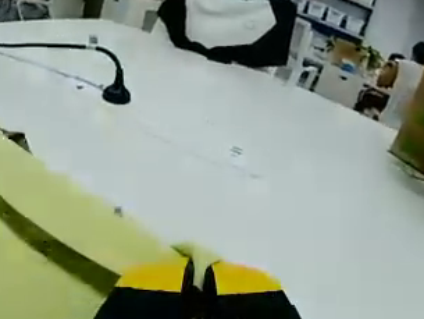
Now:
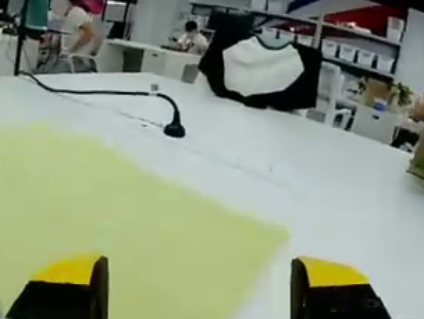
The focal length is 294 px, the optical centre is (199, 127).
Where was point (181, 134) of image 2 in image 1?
[123, 100]
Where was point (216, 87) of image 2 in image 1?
[175, 36]
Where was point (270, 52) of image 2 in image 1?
[239, 1]
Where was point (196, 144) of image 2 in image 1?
[142, 113]
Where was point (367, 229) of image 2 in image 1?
[360, 246]
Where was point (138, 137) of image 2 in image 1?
[67, 104]
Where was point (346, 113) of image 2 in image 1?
[313, 71]
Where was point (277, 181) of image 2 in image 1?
[246, 172]
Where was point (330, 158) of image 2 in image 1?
[306, 132]
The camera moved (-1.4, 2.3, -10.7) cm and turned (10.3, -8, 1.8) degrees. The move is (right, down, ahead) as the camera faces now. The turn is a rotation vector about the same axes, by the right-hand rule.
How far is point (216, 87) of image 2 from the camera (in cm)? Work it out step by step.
Same point in image 1: (175, 36)
Lens distortion: small
Without the rotation = (175, 36) rotated by (-10.3, 8, -1.8) degrees = (214, 92)
Parallax in y = 92 - 87 = 5 px, too small to triangulate
Depth by eye: about 107.0 cm
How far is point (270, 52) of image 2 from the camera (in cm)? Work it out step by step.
Same point in image 1: (239, 1)
Lens distortion: too large to triangulate
Depth by eye: about 108.1 cm
